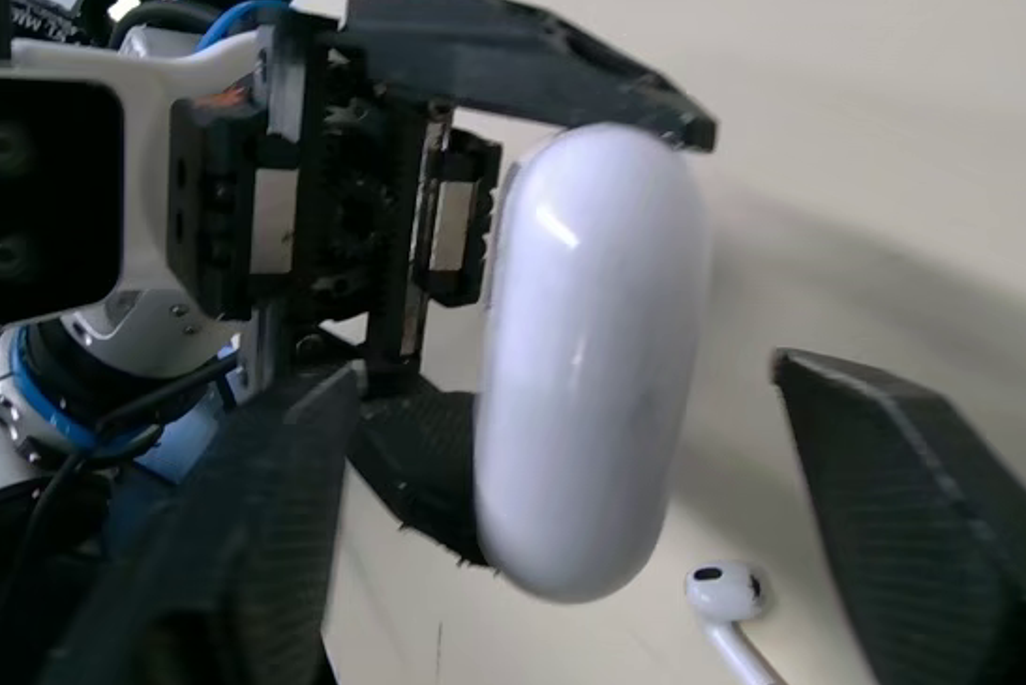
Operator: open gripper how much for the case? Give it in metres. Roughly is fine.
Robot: 0.02 m
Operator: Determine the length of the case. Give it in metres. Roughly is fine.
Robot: 0.05 m
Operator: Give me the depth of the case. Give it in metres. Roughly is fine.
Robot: 0.07 m
